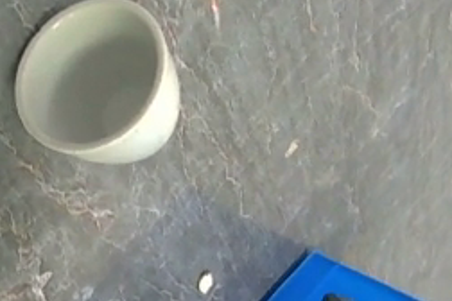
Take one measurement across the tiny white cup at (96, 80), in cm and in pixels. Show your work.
Actual size: about 4.7 cm
Endpoints: (15, 80), (178, 80)
Size in pixels = 178 - 15 = 163 px
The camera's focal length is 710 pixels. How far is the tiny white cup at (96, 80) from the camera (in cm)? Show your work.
Distance from the camera = focal length * actual size / size in pixels = 710 * 4.7 / 163 = 20.5 cm
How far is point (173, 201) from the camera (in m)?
0.28
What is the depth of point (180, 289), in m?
0.31
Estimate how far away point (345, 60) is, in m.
0.34
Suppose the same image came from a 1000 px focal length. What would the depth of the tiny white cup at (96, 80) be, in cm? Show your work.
Distance from the camera = focal length * actual size / size in pixels = 1000 * 4.7 / 163 = 28.8 cm
